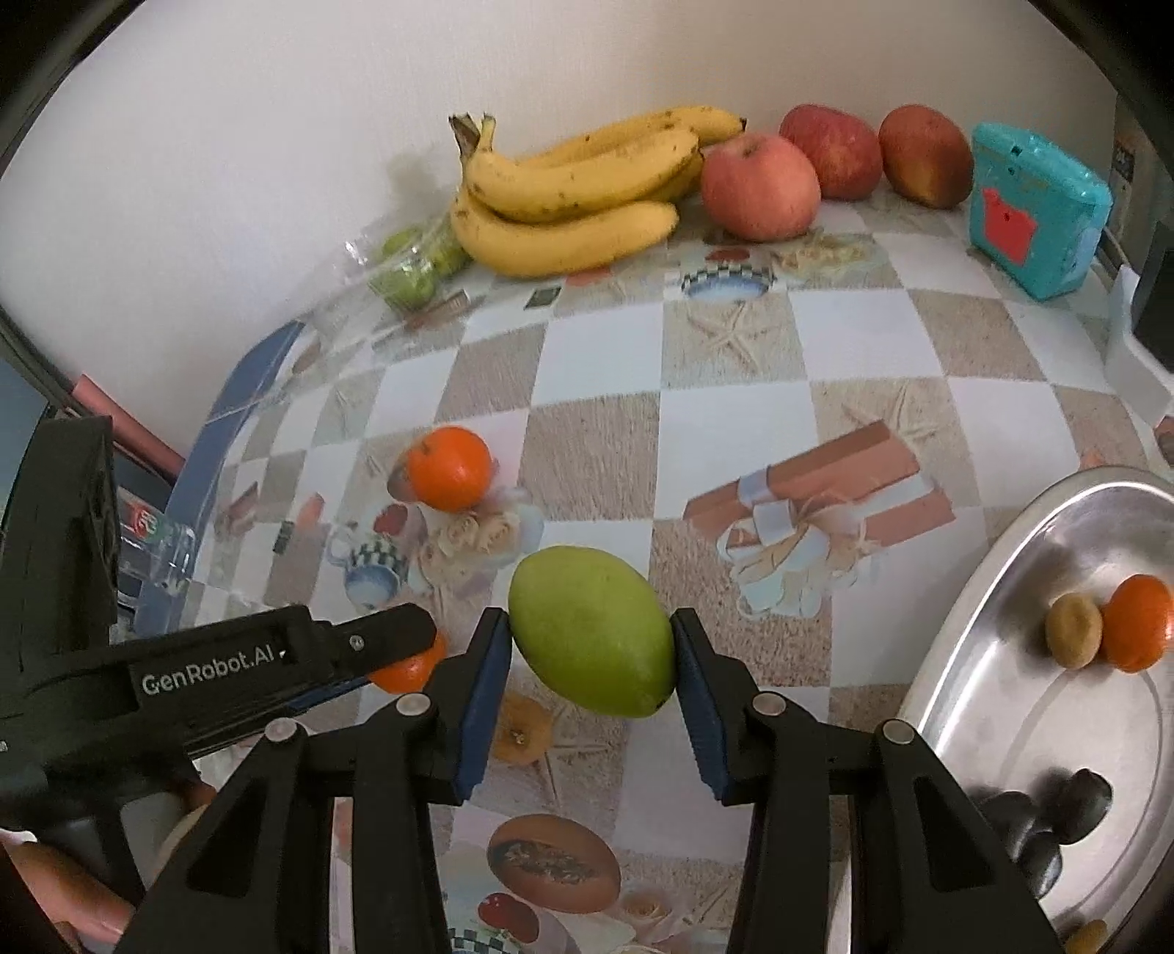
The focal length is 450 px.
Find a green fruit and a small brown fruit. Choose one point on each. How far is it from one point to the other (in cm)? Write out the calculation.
Green fruit: at (593, 634), depth ~ 10.4 cm
Small brown fruit: at (523, 733), depth ~ 13.4 cm
Offset across the image ~ 5.0 cm
Depth offset = 13.4 - 10.4 = 3.0 cm
Total distance = sqrt(offset across the image**2 + depth offset**2) = sqrt(5.0**2 + 3.0**2) = 5.8 cm
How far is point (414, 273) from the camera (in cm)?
29.8
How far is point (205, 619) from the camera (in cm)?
28.1
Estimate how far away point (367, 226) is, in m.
0.382
